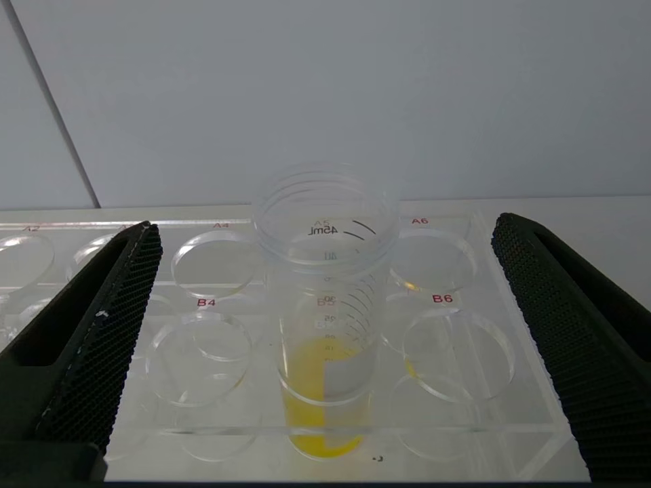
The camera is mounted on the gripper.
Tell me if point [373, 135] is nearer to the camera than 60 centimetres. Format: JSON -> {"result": true}
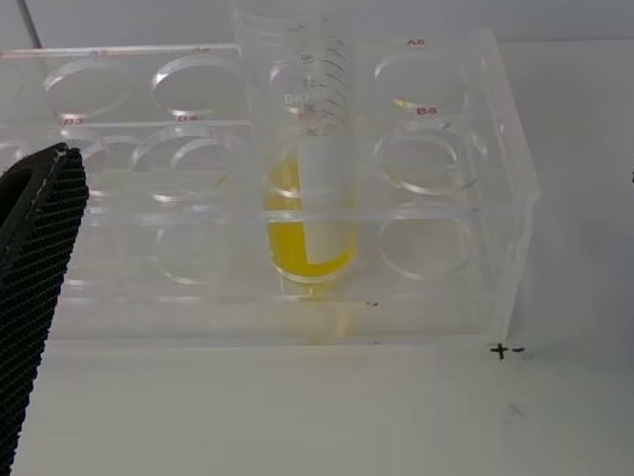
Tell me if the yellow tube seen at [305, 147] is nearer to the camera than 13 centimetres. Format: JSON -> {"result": false}
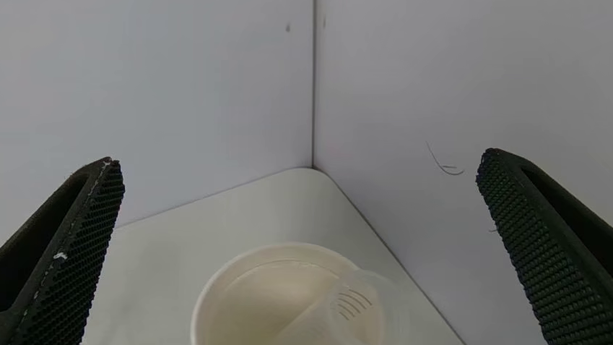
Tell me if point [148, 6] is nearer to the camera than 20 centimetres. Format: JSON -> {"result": false}
